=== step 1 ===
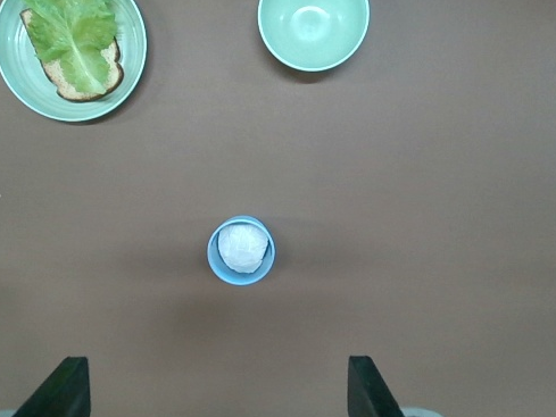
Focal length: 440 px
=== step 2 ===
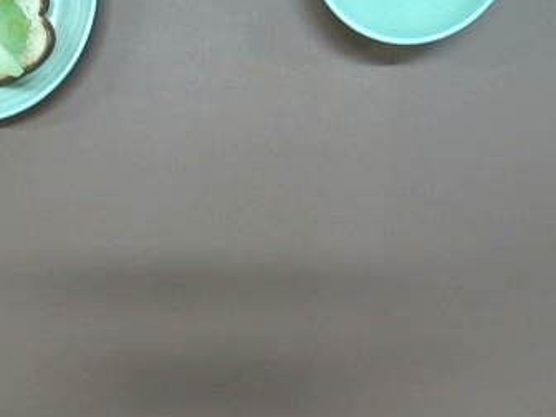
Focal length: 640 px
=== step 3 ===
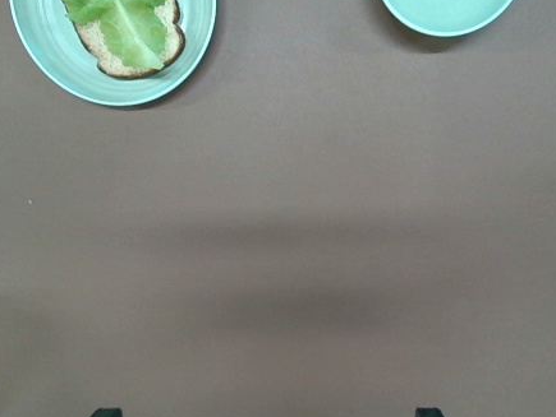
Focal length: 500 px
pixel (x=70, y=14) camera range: 48.6 cm
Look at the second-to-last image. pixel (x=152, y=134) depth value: 49.1 cm
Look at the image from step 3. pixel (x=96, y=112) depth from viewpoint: 52.9 cm
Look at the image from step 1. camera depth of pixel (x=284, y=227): 61.8 cm
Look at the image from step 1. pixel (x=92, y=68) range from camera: 53.5 cm
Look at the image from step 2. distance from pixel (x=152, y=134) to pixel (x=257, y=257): 12.4 cm
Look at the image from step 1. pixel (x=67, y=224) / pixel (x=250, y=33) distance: 36.4 cm
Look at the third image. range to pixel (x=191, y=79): 51.6 cm
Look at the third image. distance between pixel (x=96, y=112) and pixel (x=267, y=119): 17.9 cm
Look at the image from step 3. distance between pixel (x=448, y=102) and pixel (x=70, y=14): 37.8 cm
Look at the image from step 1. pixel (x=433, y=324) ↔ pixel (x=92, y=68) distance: 58.1 cm
